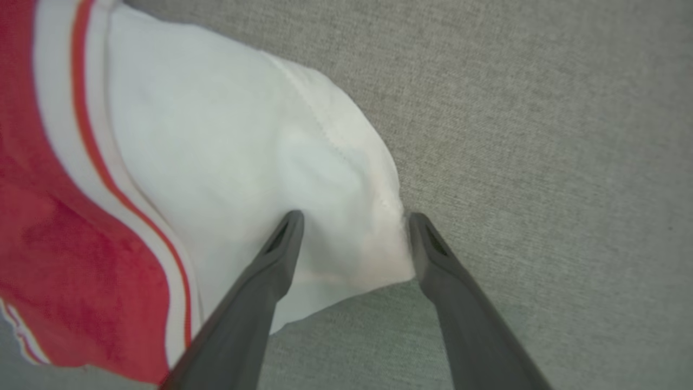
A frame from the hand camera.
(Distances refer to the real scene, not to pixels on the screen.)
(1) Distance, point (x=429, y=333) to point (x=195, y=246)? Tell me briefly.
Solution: It's about 4.3 in.
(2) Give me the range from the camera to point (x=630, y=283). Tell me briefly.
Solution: Roughly 4.6 in.
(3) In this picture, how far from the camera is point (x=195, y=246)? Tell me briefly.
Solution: Roughly 4.3 in.
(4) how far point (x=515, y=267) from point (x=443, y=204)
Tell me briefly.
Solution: Estimated: 1.7 in.
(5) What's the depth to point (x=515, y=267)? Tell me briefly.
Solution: Maybe 4.5 in.
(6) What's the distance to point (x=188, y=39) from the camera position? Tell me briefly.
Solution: 3.9 in.
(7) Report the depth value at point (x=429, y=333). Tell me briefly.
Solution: The camera is 4.6 in from point (x=429, y=333).
